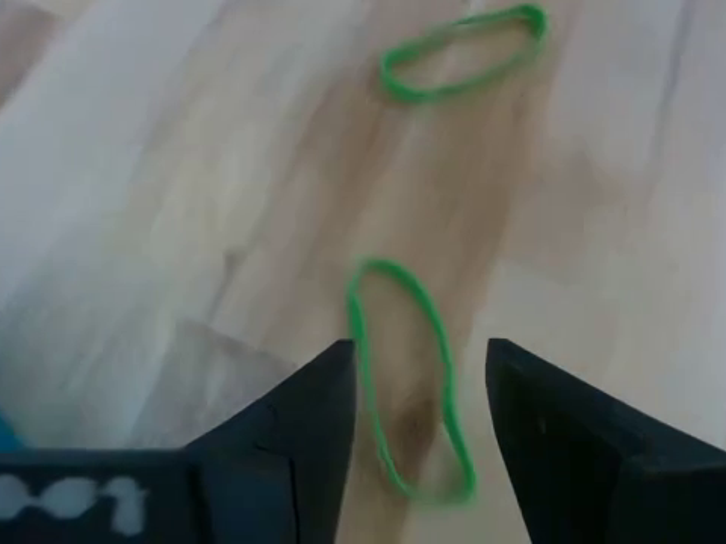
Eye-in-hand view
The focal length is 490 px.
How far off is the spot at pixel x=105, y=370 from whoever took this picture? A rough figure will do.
Maybe 6 in.
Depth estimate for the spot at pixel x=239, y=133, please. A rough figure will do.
Around 7 in.
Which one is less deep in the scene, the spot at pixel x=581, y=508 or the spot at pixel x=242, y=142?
The spot at pixel x=581, y=508 is closer to the camera.
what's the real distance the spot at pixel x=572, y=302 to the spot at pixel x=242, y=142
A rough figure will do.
The distance is about 5 in.
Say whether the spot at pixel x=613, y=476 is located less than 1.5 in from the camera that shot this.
No
